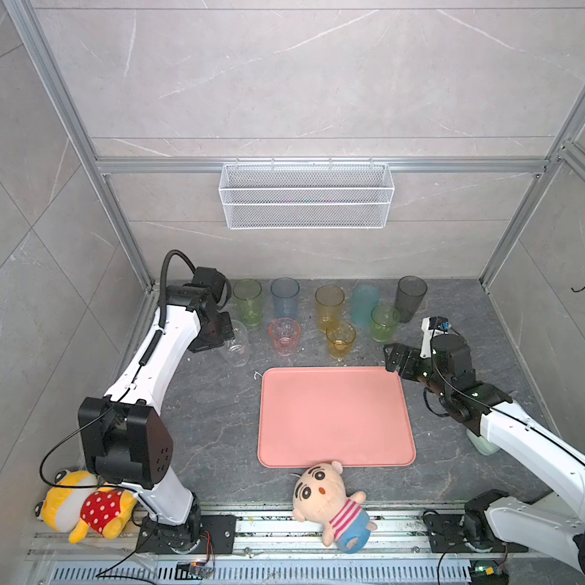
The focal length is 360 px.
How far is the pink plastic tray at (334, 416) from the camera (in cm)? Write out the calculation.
Physical span ≈ 39.1 cm
Edges: (258, 416), (409, 416)
Span in the image = 409 - 258 = 151 px
Depth = focal length × physical span / span in the image = 360 × 39.1 / 151 = 93.2 cm
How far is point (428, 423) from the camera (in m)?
0.910
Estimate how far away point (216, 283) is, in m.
0.698
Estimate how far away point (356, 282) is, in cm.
123.7
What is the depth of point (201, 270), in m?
0.682
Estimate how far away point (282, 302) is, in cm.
104.2
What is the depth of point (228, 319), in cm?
78.2
